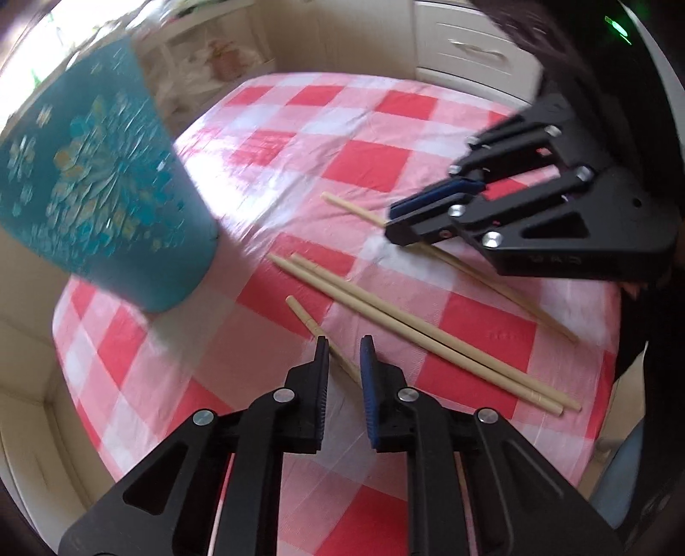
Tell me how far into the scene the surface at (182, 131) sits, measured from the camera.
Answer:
Approx. 0.660 meters
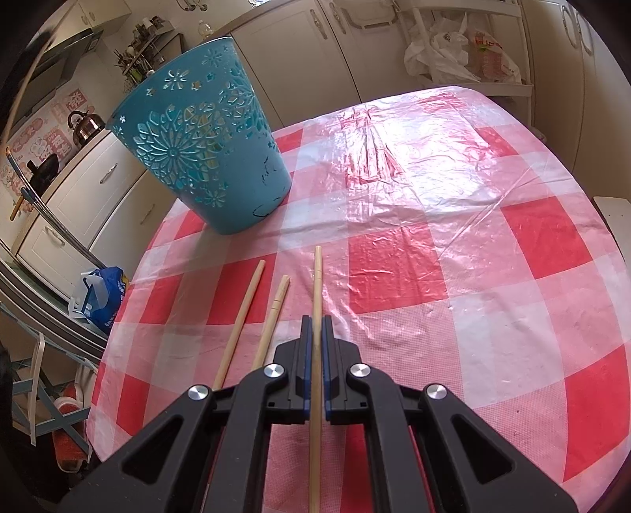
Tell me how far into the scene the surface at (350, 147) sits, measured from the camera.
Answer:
Approx. 0.237 meters
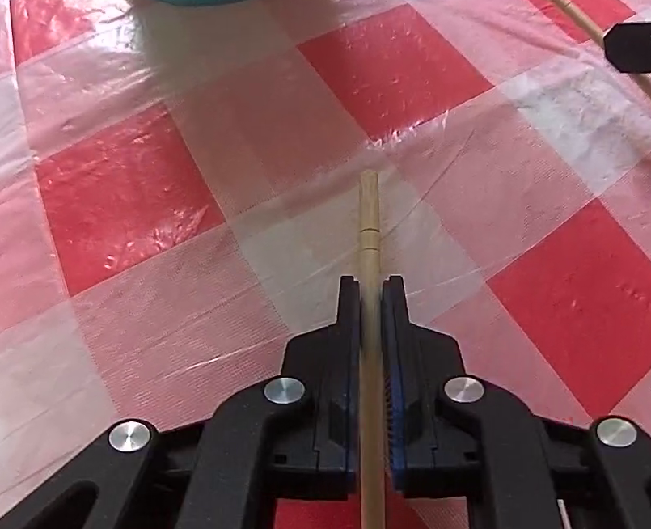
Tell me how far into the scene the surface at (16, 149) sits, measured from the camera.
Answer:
Approx. 0.161 meters
